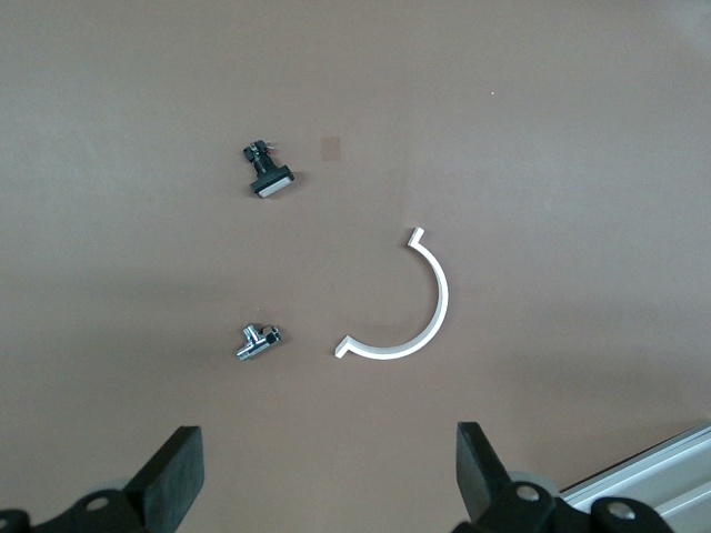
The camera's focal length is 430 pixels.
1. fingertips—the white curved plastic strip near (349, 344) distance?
0.389 meters
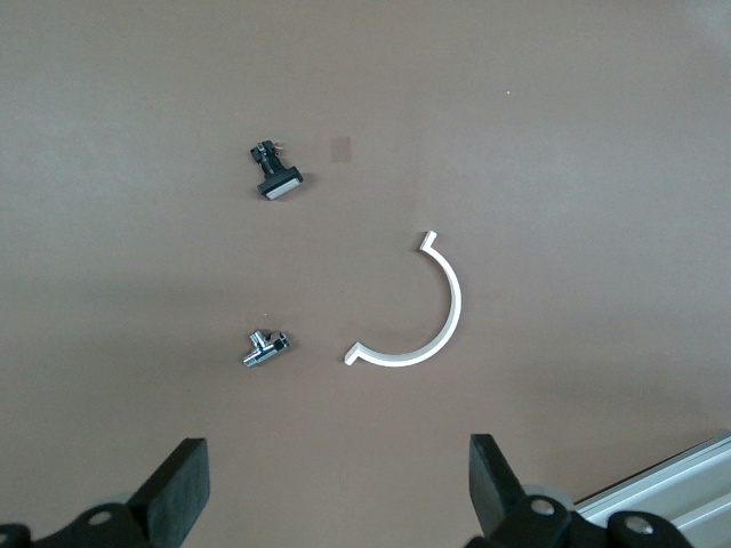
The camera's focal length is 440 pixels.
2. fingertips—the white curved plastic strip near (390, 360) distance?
0.394 meters
